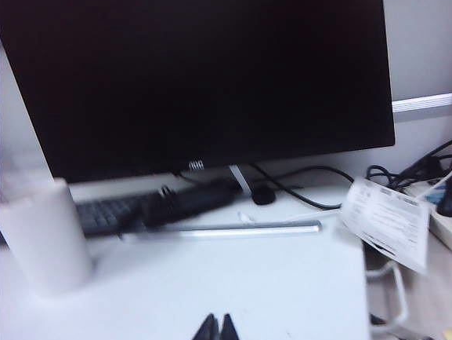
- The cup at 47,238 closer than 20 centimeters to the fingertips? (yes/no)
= no
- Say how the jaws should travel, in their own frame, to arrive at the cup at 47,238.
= left 23.0 centimeters, down 18.7 centimeters, forward 24.7 centimeters
